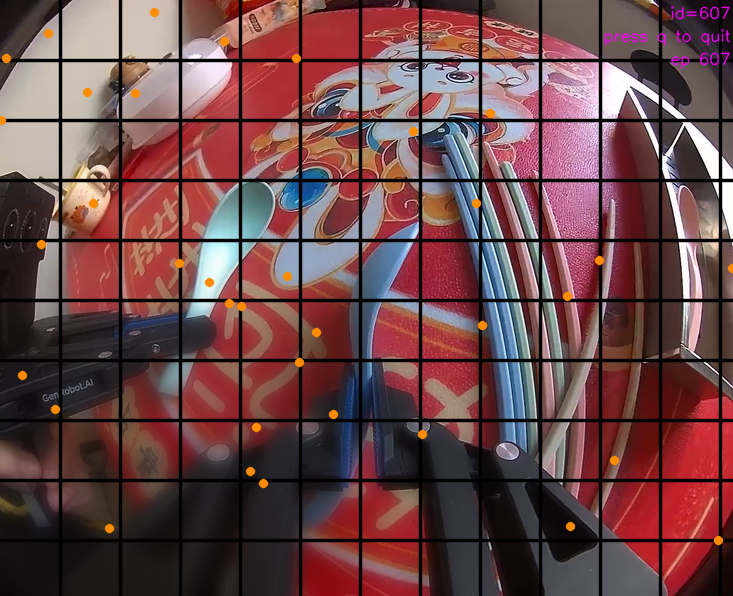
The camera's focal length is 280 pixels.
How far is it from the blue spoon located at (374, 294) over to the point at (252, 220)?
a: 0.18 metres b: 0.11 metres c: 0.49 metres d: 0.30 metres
b
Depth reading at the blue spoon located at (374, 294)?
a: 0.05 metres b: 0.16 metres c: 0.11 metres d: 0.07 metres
c
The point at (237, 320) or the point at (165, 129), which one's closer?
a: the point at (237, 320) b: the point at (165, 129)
a
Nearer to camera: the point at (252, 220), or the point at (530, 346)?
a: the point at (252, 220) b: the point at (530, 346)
b
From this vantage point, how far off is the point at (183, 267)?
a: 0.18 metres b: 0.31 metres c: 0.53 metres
a
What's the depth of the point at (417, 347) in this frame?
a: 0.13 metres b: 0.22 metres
a
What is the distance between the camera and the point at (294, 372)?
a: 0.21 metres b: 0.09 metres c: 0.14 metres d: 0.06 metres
c
